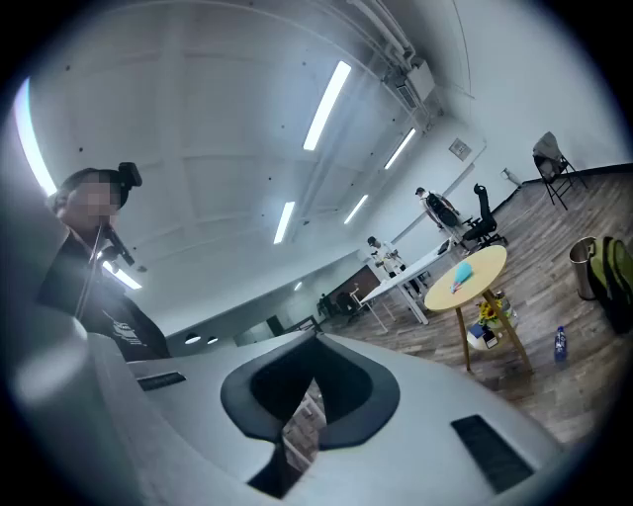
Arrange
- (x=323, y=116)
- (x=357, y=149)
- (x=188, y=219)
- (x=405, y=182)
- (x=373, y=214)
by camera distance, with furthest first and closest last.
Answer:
(x=373, y=214) → (x=405, y=182) → (x=357, y=149) → (x=188, y=219) → (x=323, y=116)

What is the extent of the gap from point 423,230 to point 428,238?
35.6cm

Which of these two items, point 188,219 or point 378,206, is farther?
point 378,206

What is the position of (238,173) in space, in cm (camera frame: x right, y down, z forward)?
(-170.2, -179.2, 293.3)

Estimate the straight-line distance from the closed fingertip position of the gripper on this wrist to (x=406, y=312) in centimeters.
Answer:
396.2

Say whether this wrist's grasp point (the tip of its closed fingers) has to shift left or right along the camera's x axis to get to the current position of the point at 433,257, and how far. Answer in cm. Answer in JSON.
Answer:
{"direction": "right", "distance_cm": 166.1}

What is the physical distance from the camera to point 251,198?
3673mm

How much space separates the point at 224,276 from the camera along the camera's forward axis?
4544 mm

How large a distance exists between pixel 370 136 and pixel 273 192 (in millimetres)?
3265

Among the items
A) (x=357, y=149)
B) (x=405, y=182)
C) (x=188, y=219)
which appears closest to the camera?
(x=188, y=219)

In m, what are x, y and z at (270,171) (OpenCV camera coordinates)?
(-1.076, -1.993, 3.319)

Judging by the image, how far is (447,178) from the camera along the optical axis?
389.1 centimetres

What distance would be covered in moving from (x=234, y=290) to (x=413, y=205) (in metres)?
7.253

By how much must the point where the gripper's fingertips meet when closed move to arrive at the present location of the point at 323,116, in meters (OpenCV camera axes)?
(0.147, -2.131, 1.698)

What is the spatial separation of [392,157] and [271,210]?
4.055 m

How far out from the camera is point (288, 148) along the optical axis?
9.941 feet

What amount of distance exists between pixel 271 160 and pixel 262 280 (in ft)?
12.802

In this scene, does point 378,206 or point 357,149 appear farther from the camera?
point 378,206

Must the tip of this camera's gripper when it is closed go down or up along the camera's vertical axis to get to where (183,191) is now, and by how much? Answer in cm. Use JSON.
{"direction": "up", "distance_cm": 136.9}

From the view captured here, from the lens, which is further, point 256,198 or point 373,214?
point 373,214

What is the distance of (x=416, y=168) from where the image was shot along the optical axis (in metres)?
4.584

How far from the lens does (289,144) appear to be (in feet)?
9.707

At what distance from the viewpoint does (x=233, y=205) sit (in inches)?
138.84

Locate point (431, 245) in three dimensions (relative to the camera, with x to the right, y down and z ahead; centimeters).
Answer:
(443.0, -28.4, 484.4)

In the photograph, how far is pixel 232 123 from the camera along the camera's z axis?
6.578ft

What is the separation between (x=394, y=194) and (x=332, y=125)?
397.1cm

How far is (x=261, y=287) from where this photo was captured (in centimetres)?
513.5
